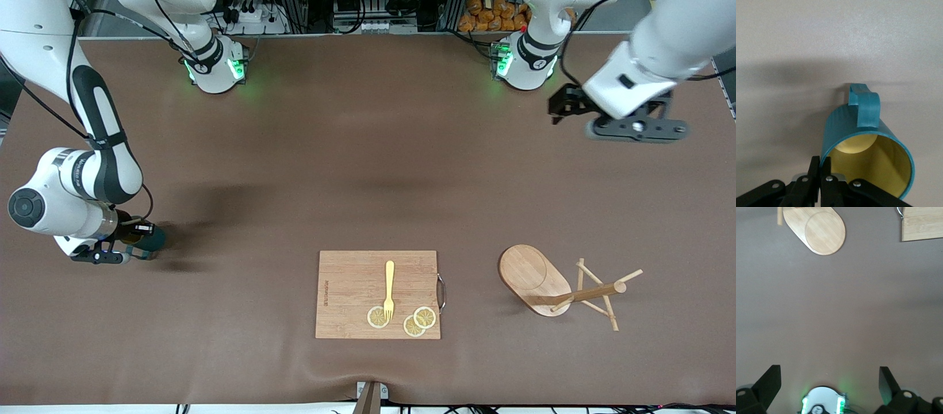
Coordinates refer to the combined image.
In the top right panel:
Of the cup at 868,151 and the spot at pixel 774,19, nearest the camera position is the spot at pixel 774,19.
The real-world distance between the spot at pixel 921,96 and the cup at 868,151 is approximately ten centimetres.
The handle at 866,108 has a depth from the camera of thirteen centimetres.
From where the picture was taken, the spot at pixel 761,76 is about twenty centimetres away.
